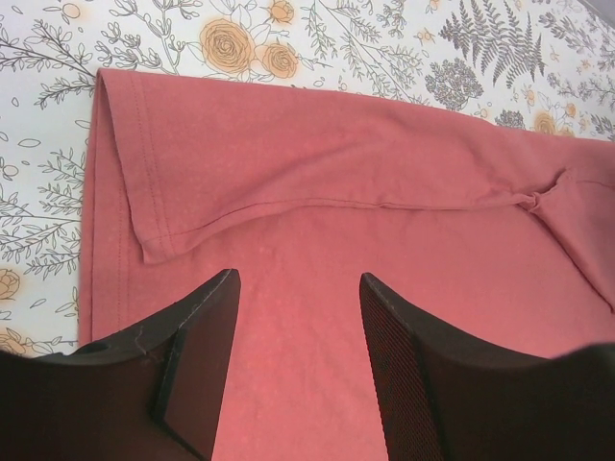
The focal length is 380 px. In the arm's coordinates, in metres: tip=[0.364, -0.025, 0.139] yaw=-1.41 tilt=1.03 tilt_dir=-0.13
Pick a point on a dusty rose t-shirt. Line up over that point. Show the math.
Dusty rose t-shirt: at (304, 189)
Going straight down, the gripper lands at: (220, 274)
Gap right in the picture ≈ 0.054 m
Gap up in the picture ≈ 0.061 m
Picture right, in the arm's axes = (cos(yaw), sin(yaw)) = (cos(-1.41), sin(-1.41)) = (0.160, -0.987)
Picture up, in the arm's axes = (-sin(yaw), cos(yaw)) = (0.987, 0.160)
Move = gap right * picture right + gap up * picture up = 0.054 * (0.160, -0.987) + 0.061 * (0.987, 0.160) = (0.069, -0.044) m
Goal = tip + move = (0.364, -0.025) + (0.069, -0.044) = (0.433, -0.069) m
Length of the move = sqrt(0.069^2 + (-0.044)^2) = 0.082 m
Already lined up (within 0.02 m)? 0.082 >= 0.02, so no
